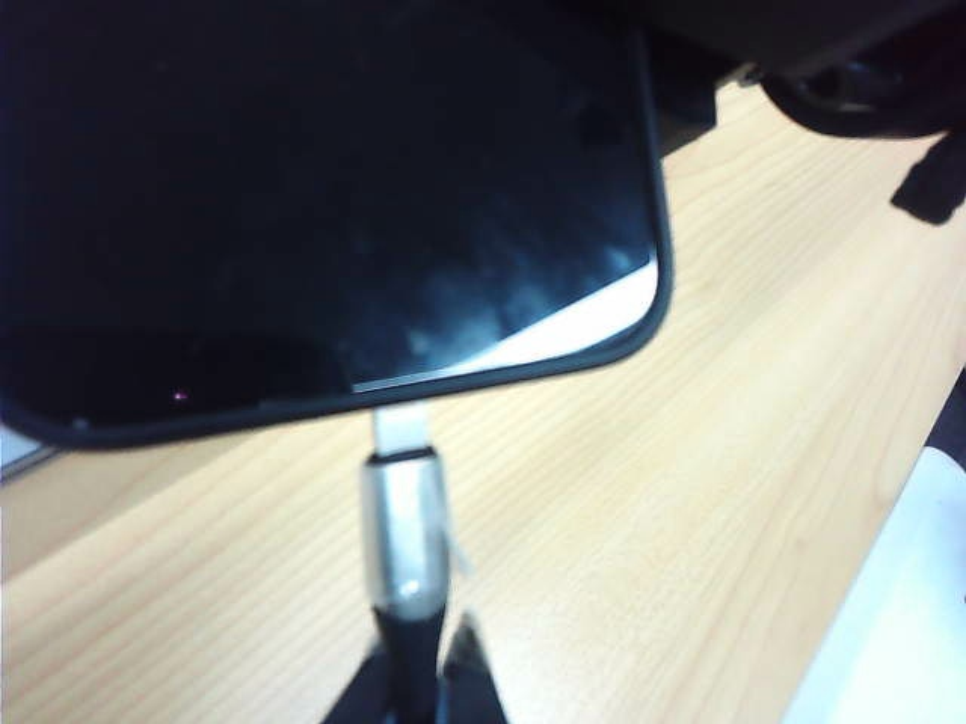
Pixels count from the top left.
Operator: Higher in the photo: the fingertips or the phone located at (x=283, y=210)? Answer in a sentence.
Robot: The phone located at (x=283, y=210) is higher in the photo.
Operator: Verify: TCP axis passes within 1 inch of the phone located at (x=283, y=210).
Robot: no
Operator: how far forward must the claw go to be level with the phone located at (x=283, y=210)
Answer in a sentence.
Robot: To be level with the phone located at (x=283, y=210), the gripper must still advance 0.8 centimetres.
